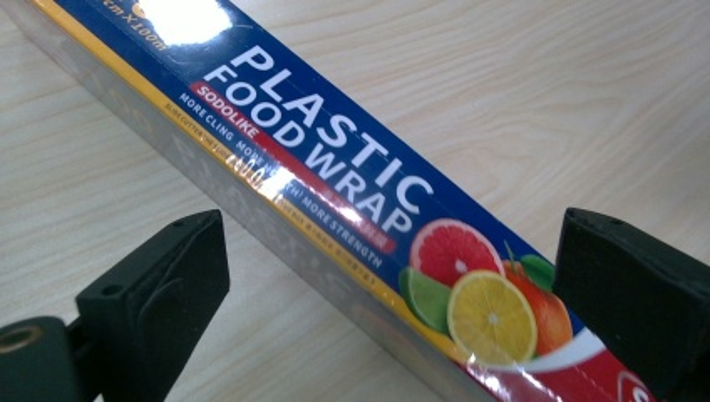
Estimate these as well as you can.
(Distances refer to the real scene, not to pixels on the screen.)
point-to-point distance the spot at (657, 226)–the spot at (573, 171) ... 59 mm
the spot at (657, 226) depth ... 213 mm
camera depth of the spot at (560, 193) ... 206 mm
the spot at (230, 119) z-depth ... 119 mm
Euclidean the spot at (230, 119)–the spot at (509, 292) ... 108 mm
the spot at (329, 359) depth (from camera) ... 150 mm
